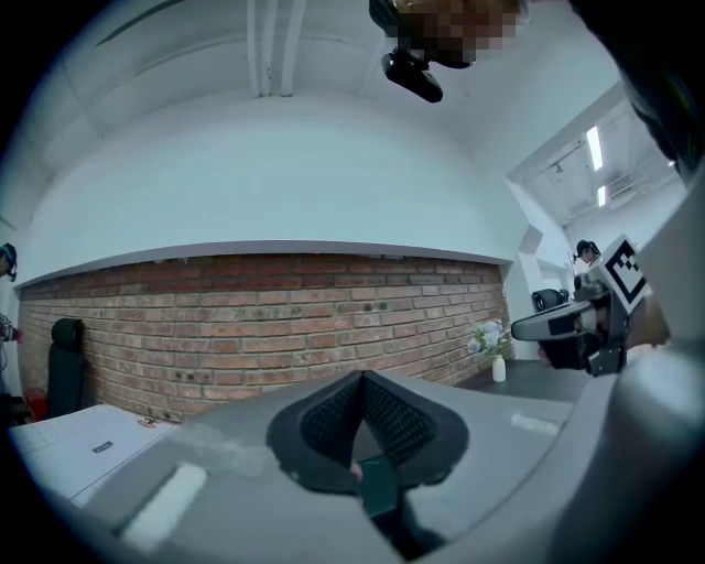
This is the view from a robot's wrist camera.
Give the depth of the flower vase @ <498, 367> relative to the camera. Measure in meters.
0.568 meters from the camera.
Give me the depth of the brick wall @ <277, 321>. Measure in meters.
The brick wall @ <277, 321> sits about 0.559 meters away.
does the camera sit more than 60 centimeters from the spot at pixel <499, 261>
yep
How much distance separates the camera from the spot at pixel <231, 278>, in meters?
About 0.541 meters from the camera.
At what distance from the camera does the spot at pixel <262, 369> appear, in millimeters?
501 millimeters, roughly.
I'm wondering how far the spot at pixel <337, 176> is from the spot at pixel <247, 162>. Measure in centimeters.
Somewhere around 38.7 centimeters.
